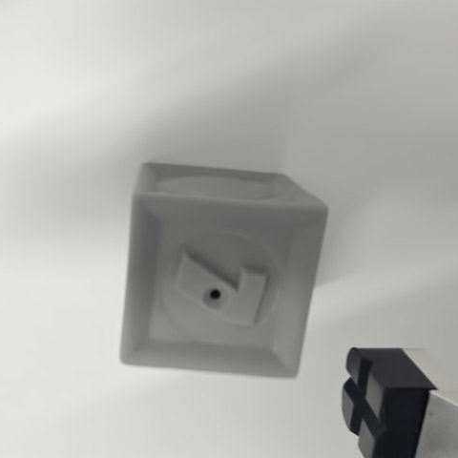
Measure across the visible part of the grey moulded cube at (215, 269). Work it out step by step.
True size ≈ 5.2 cm
Edge pixels: (129, 262), (314, 278)
Size in pixels = √((314 − 129)² + (278 − 262)²) = 186 px
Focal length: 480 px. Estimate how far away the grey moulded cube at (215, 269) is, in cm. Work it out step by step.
Distance = focal length × true size / size in pixels = 480 × 5.2 / 186 = 13.4 cm
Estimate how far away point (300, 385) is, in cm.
20.6
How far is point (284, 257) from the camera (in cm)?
13.5
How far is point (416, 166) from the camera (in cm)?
17.8
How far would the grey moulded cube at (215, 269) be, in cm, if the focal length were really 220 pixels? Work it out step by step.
Distance = focal length × true size / size in pixels = 220 × 5.2 / 186 = 6.2 cm
